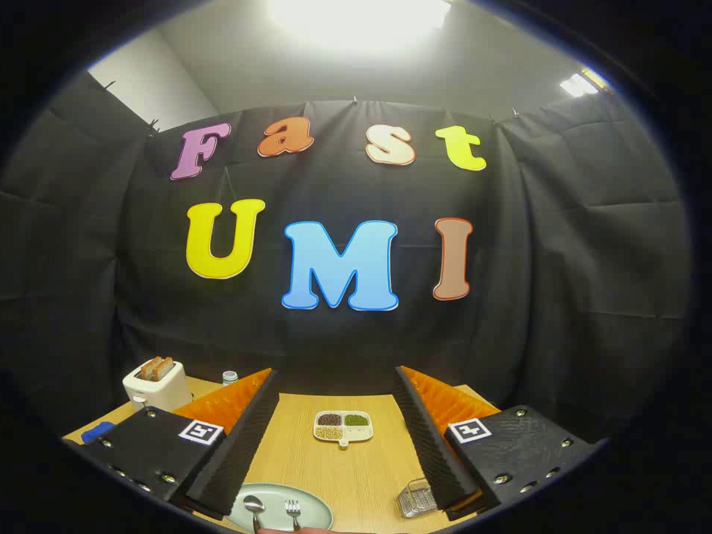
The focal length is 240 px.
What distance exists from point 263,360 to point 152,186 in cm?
104.5

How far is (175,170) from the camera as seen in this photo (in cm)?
80.3

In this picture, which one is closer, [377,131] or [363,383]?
[363,383]

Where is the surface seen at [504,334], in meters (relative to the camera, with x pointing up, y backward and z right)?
(-0.282, -0.757, 0.563)

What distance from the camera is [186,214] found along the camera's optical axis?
2.549 ft

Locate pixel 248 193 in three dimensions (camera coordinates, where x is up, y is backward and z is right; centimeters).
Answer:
(31.2, -79.3, -39.0)

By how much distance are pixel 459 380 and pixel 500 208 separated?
76.5 centimetres

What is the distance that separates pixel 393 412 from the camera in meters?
0.601

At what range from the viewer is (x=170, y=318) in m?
0.720

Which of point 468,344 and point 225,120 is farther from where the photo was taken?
point 225,120

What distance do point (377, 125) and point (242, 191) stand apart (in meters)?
0.622

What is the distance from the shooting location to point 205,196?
79.0 cm

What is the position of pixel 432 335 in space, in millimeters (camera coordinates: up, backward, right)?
(-258, -753, 259)

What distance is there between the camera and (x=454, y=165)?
0.837 metres

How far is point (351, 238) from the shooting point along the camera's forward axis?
0.777m

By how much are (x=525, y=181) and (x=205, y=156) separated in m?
1.415

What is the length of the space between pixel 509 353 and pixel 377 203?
81.8cm

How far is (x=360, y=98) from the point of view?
1.231 m

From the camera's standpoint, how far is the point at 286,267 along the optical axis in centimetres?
76.1

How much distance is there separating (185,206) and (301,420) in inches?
38.72
